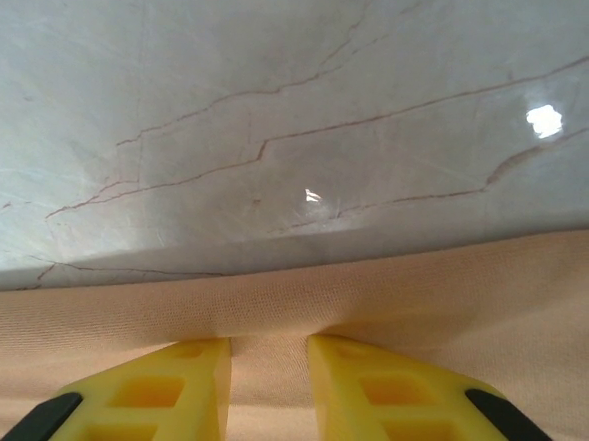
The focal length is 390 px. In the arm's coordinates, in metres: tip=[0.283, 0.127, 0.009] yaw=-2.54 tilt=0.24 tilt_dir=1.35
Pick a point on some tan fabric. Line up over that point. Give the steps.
Tan fabric: at (496, 311)
Where the gripper would land: (270, 350)
Error right in the image ≈ 0.043 m
Error up in the image ≈ 0.022 m
Image right, in the arm's axes = (cos(yaw), sin(yaw)) = (cos(-2.54), sin(-2.54)) = (-0.824, -0.566)
Image up, in the arm's axes = (-sin(yaw), cos(yaw)) = (0.566, -0.824)
Move = error right × image right + error up × image up = 0.043 × (-0.824, -0.566) + 0.022 × (0.566, -0.824) = (-0.023, -0.042) m
Goal = tip + move = (0.283, 0.127) + (-0.023, -0.042) = (0.260, 0.085) m
Distance to move = √((-0.023)² + (-0.042)²) = 0.048 m
Lined up before the move (within 0.02 m)? 0.048 ≥ 0.02, so no
